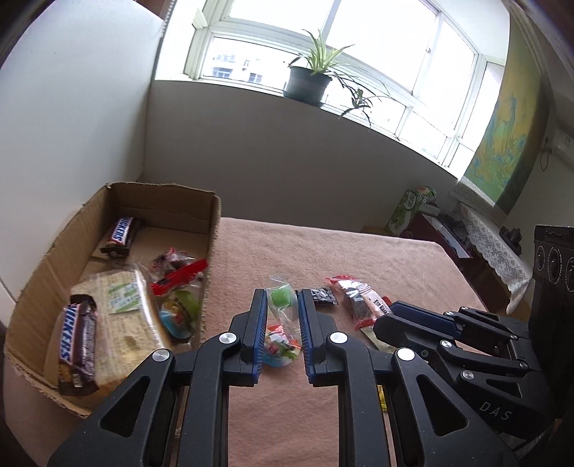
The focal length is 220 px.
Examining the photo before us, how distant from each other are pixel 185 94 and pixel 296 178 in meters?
0.48

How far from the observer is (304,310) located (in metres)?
0.10

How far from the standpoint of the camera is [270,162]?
28.18 inches

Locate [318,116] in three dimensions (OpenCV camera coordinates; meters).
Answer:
(0.116, -0.400, 0.644)

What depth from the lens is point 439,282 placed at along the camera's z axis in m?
0.37

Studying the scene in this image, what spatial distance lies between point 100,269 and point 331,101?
5.108ft

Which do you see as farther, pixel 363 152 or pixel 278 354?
pixel 363 152

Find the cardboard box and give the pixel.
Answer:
(212,223)

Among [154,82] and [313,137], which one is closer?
[154,82]

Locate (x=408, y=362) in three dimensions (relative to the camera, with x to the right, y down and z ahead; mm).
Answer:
(45, 45, 61)

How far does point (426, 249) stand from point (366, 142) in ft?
1.55

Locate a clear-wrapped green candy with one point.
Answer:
(281, 298)

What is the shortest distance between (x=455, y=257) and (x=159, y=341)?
96.8 centimetres

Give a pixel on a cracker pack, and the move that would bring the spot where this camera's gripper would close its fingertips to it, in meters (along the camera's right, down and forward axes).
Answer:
(120,315), offset (-0.127, 0.026, 0.000)

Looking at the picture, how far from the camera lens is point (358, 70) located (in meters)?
1.13

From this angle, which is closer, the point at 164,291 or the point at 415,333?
the point at 415,333

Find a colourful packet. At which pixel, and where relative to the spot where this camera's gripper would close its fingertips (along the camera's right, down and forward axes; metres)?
[277, 347], offset (-0.005, 0.063, 0.049)

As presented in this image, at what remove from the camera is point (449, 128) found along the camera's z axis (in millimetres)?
1492

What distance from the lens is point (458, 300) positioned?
1.112ft

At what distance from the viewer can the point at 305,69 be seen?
0.54 m

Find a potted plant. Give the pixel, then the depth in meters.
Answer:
[308, 84], 0.573 meters

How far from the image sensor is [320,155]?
0.74 meters
